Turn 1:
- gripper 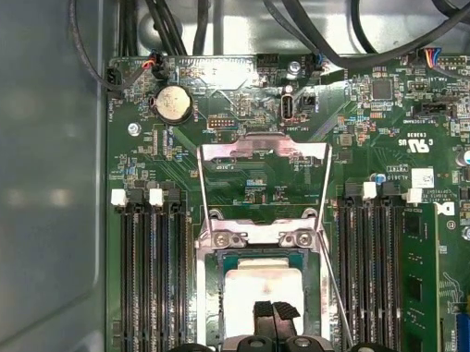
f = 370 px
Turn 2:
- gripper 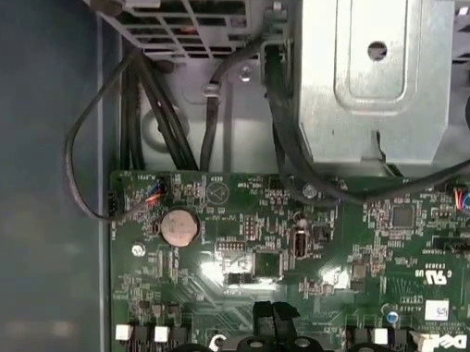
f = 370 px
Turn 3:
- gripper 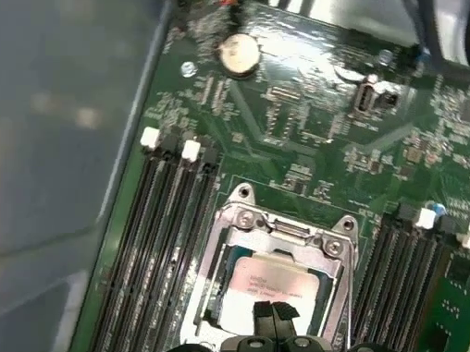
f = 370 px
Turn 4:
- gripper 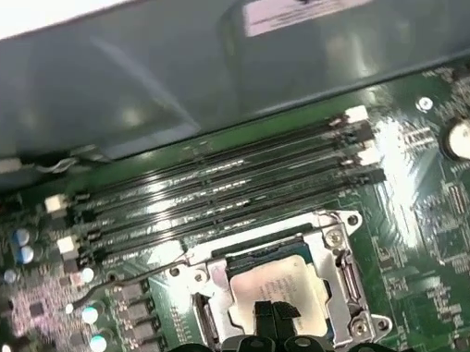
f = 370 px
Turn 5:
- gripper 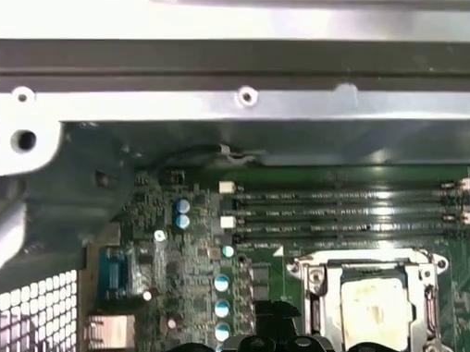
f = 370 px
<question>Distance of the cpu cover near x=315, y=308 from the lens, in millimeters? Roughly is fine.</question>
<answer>Around 219 millimeters.</answer>
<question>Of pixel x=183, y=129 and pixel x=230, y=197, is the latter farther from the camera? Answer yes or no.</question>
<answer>Yes.</answer>
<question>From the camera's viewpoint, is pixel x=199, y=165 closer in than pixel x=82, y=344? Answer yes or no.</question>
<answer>No.</answer>
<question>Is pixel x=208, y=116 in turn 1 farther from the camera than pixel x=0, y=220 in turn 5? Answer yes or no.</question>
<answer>Yes.</answer>
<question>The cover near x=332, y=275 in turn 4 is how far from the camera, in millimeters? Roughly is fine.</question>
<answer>Around 178 millimeters.</answer>
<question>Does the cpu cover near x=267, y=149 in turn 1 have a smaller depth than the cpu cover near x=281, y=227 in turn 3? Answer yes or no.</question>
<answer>No.</answer>
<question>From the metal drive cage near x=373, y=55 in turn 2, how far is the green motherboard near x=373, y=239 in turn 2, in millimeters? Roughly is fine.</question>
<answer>Around 117 millimeters.</answer>
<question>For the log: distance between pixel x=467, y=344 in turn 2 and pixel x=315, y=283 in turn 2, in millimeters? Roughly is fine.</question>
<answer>Around 95 millimeters.</answer>
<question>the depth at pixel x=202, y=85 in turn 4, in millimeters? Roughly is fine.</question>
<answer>Around 115 millimeters.</answer>
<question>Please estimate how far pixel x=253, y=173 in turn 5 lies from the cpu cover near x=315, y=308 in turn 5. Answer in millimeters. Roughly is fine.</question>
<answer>Around 90 millimeters.</answer>
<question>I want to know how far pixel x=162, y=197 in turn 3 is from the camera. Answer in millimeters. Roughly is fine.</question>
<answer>Around 189 millimeters.</answer>
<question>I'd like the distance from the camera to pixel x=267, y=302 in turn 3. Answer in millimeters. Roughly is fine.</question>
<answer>Around 155 millimeters.</answer>
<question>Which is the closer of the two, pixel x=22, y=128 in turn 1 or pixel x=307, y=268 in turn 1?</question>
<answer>Pixel x=22, y=128 in turn 1.</answer>
